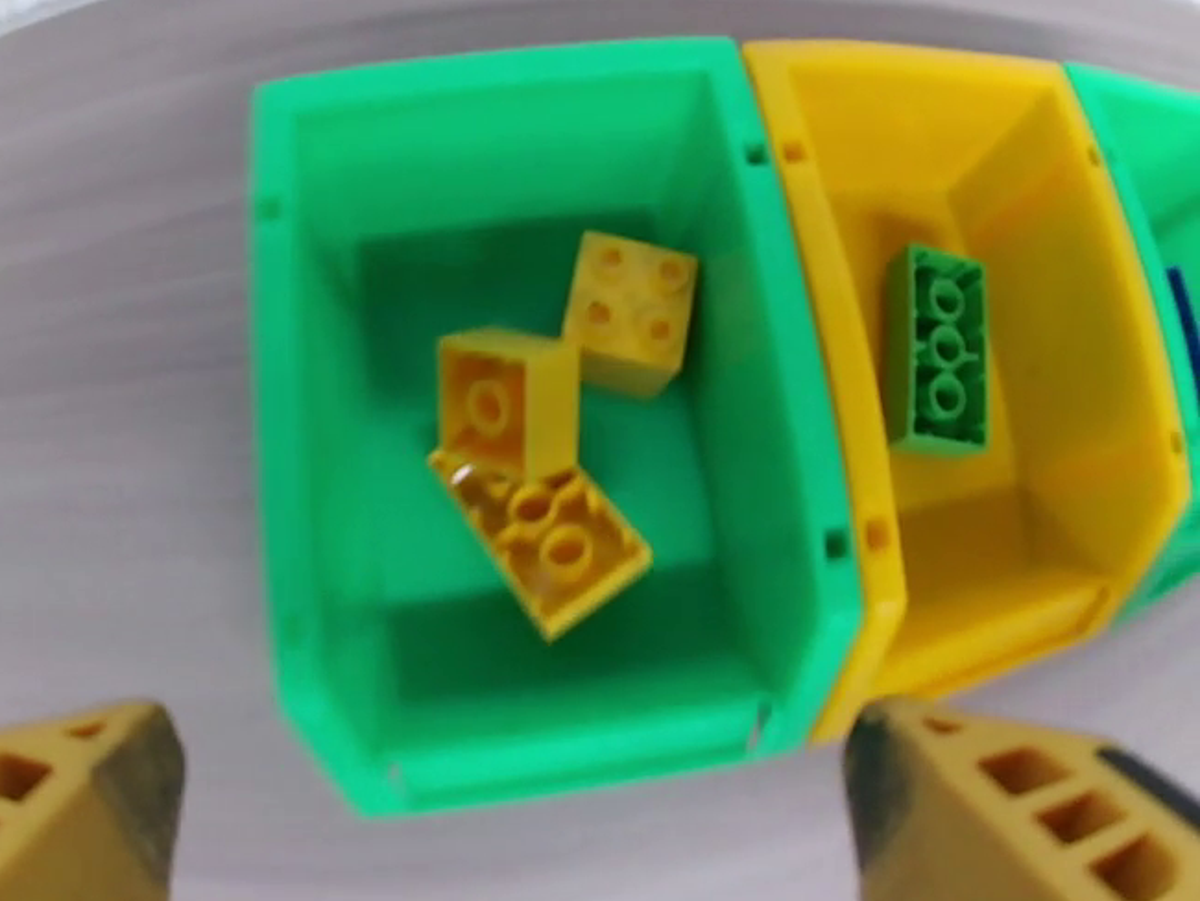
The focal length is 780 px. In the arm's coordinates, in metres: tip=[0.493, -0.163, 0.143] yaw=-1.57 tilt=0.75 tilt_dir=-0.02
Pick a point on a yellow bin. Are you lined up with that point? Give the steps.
Yellow bin: pixel (1007, 552)
Where the gripper would land if it went straight down: (489, 671)
Gap right in the image ≈ 0.178 m
Gap up in the image ≈ 0.025 m
Image right, in the arm's axes = (cos(yaw), sin(yaw)) = (cos(-1.57), sin(-1.57)) = (0.001, -1.000)
Image up, in the arm's axes = (-sin(yaw), cos(yaw)) = (1.000, 0.001)
Move = gap right × image right + gap up × image up = 0.178 × (0.001, -1.000) + 0.025 × (1.000, 0.001) = (0.025, -0.178) m
Goal = tip + move = (0.493, -0.163) + (0.025, -0.178) = (0.518, -0.341) m
Distance to move = √(0.025² + (-0.178)²) = 0.180 m
Lined up (within 0.02 m)? 0.180 ≥ 0.02, so no
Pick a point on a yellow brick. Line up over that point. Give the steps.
Yellow brick: pixel (628, 314)
Where the gripper would land if it went straight down: (489, 671)
Gap right in the image ≈ 0.034 m
Gap up in the image ≈ 0.092 m
Image right, in the arm's axes = (cos(yaw), sin(yaw)) = (cos(-1.57), sin(-1.57)) = (0.001, -1.000)
Image up, in the arm's axes = (-sin(yaw), cos(yaw)) = (1.000, 0.001)
Move = gap right × image right + gap up × image up = 0.034 × (0.001, -1.000) + 0.092 × (1.000, 0.001) = (0.092, -0.034) m
Goal = tip + move = (0.493, -0.163) + (0.092, -0.034) = (0.585, -0.197) m
Distance to move = √(0.092² + (-0.034)²) = 0.098 m
Lined up before moving (within 0.02 m)? 0.098 ≥ 0.02, so no
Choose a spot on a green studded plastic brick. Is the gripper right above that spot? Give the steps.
Green studded plastic brick: pixel (935, 368)
Where the gripper would land if it went straight down: (489, 671)
Gap right in the image ≈ 0.136 m
Gap up in the image ≈ 0.084 m
Image right, in the arm's axes = (cos(yaw), sin(yaw)) = (cos(-1.57), sin(-1.57)) = (0.001, -1.000)
Image up, in the arm's axes = (-sin(yaw), cos(yaw)) = (1.000, 0.001)
Move = gap right × image right + gap up × image up = 0.136 × (0.001, -1.000) + 0.084 × (1.000, 0.001) = (0.084, -0.136) m
Goal = tip + move = (0.493, -0.163) + (0.084, -0.136) = (0.577, -0.299) m
Distance to move = √(0.084² + (-0.136)²) = 0.160 m
Lined up (within 0.02 m)? 0.160 ≥ 0.02, so no
